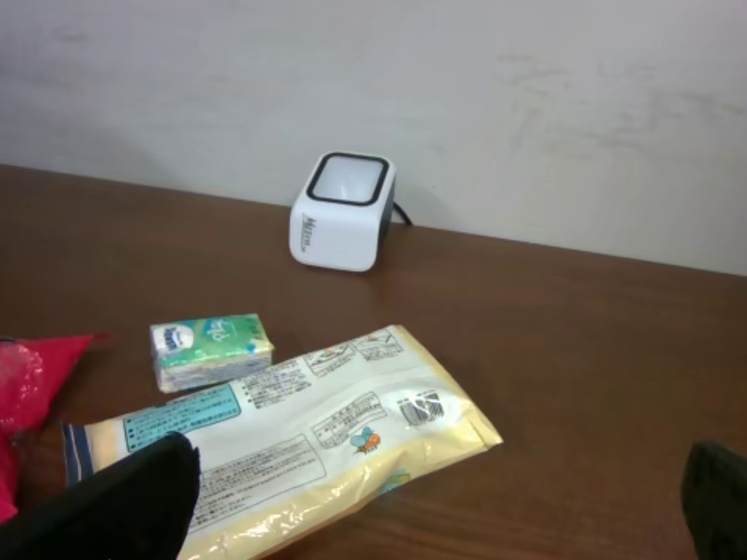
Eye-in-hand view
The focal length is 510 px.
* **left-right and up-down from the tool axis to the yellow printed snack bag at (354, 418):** left 4.9 centimeters / down 12.3 centimeters
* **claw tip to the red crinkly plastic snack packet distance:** 29.9 centimeters
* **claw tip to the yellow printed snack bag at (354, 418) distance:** 20.6 centimeters
